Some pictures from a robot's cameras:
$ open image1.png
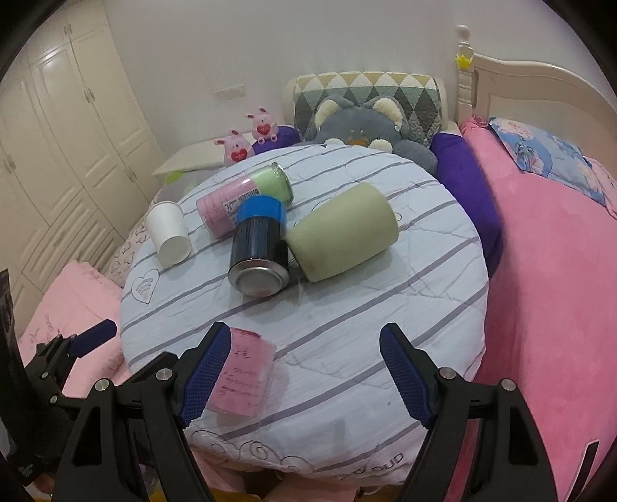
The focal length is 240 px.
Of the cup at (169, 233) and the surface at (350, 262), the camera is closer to the surface at (350, 262).
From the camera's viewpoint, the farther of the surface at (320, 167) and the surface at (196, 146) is the surface at (196, 146).
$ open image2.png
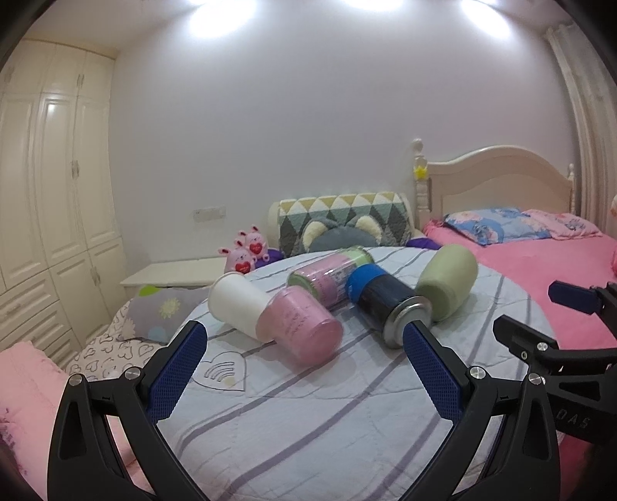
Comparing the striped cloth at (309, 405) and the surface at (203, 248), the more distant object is the surface at (203, 248).
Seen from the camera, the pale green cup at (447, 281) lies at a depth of 0.239 m.
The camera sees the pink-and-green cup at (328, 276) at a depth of 0.307 m.
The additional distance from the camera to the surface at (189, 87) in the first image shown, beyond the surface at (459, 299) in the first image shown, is 0.919 m.
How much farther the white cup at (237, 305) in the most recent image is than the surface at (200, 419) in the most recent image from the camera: 0.108 m.
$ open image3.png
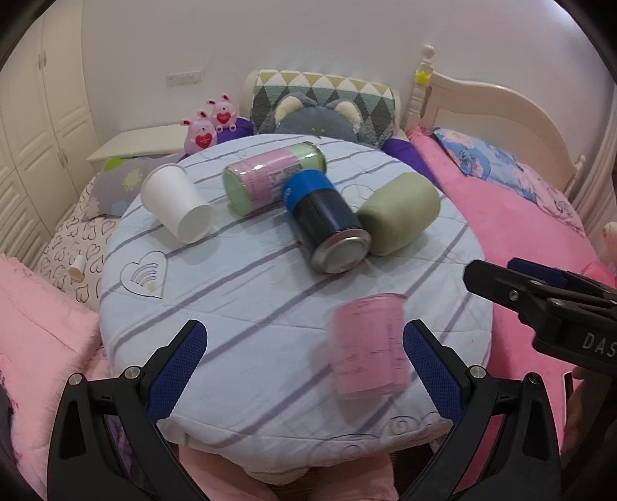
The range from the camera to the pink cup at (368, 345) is 0.142 m.
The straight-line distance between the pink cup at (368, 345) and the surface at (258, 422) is 0.103 m.
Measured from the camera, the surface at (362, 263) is 0.260 m away.
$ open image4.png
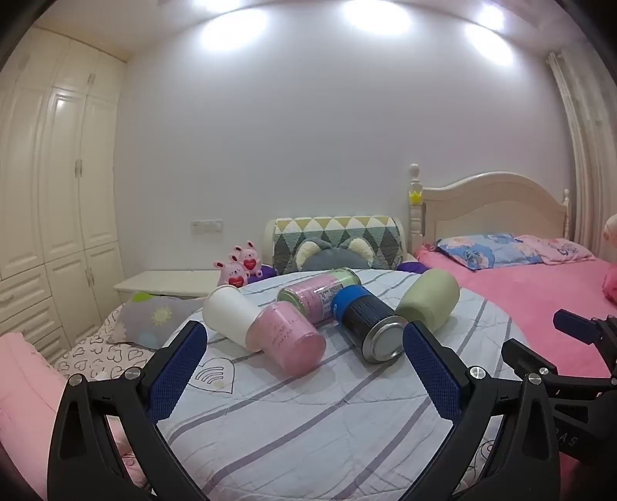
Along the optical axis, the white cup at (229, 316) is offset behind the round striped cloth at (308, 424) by 0.113 m.
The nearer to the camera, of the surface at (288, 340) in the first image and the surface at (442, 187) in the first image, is the surface at (288, 340) in the first image.
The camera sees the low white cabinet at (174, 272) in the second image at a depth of 1.329 m.
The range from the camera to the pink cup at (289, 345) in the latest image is 0.225 m.
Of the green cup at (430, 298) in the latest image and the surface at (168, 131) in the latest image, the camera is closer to the green cup at (430, 298) in the latest image.
